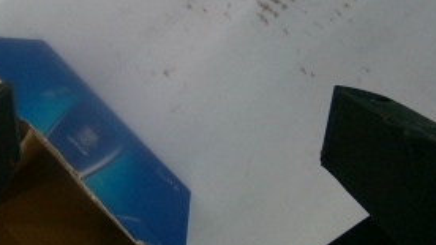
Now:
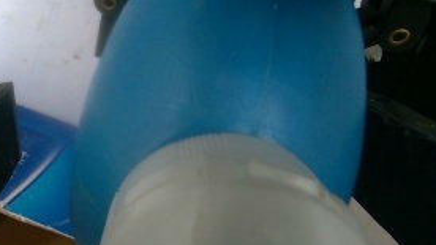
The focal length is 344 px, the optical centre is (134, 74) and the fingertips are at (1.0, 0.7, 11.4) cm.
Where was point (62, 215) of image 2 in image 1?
[125, 211]
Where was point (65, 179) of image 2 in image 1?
[128, 179]
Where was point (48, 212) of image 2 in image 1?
[114, 203]
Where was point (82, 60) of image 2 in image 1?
[170, 79]
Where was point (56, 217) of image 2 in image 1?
[120, 210]
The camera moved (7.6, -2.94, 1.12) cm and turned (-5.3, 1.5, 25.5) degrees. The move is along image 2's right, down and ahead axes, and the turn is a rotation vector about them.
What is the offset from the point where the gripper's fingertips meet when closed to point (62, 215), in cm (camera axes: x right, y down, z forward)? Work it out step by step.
In image 1: (125, 211)
Lens distortion: small
Corrected for the turn = (125, 211) rotated by (5.3, -1.5, -25.5) degrees = (168, 169)
Shift in x = 168 − 62 = 106 px
Pixels from centre = 168 − 134 = 34 px
Depth = (focal length × move right − pixels from centre × move ahead) ÷ shift = (344 × 7.6 − 34 × 1.12) ÷ 106 = (2614.4 − 38.08) ÷ 106 = 2576.32 ÷ 106 = 24.3 cm
Right of the camera = (x − centre x) × depth ÷ focal length = (62 − 134) × 24.3 ÷ 344 = -5.1 cm
Down from the camera = (y − centre y) × depth ÷ focal length = (215 − 74) × 24.3 ÷ 344 = 10.0 cm
Offset = (right, down, depth) − fingertips = (-5.1, 10.0, 24.3) − (1.0, 0.7, 11.4) = (-6.1, 9.3, 12.9) cm
Would the fingertips close on that exact spot? no
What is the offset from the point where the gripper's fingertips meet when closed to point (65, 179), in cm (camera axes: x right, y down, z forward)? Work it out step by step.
In image 1: (128, 179)
Lens distortion: small
Corrected for the turn = (128, 179) rotated by (5.3, -1.5, -25.5) degrees = (157, 141)
Shift in x = 157 − 65 = 92 px
Pixels from centre = 157 − 134 = 23 px
Depth = (focal length × move right − pixels from centre × move ahead) ÷ shift = (344 × 7.6 − 23 × 1.12) ÷ 92 = (2614.4 − 25.76) ÷ 92 = 2588.64 ÷ 92 = 28.1 cm
Right of the camera = (x − centre x) × depth ÷ focal length = (65 − 134) × 28.1 ÷ 344 = -5.6 cm
Down from the camera = (y − centre y) × depth ÷ focal length = (179 − 74) × 28.1 ÷ 344 = 8.6 cm
Offset = (right, down, depth) − fingertips = (-5.6, 8.6, 28.1) − (1.0, 0.7, 11.4) = (-6.6, 7.9, 16.7) cm
Would the fingertips close on that exact spot? no
